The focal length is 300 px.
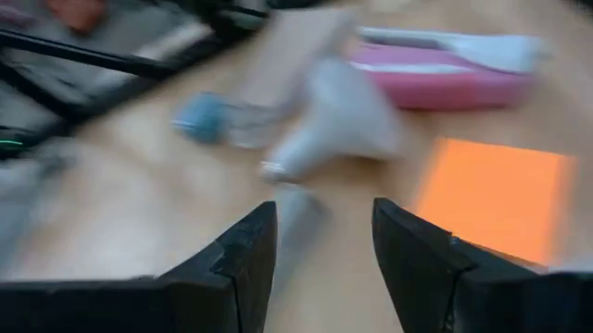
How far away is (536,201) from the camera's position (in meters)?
0.18

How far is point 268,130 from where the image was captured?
0.34 m

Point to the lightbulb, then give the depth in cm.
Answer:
(338, 117), 21.1 cm

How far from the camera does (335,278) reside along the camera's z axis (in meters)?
0.21

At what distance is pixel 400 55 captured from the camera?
0.24m

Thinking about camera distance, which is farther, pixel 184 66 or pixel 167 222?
pixel 184 66

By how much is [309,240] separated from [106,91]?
22.48 inches

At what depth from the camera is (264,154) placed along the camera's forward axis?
32.0 cm

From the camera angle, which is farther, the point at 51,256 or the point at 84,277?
the point at 51,256

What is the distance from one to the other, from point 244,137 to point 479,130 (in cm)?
22.1

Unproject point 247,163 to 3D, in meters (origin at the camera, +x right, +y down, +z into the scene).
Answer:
(-0.053, -0.004, 0.325)

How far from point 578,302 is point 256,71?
1.312 ft

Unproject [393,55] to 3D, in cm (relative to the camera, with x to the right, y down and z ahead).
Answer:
(7.9, -9.1, 24.5)

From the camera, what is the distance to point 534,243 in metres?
0.17

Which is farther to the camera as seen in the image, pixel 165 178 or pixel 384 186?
pixel 165 178

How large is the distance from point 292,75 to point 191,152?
16.0cm

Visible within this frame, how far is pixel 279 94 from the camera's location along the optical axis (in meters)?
0.35

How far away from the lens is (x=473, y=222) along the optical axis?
0.19 metres
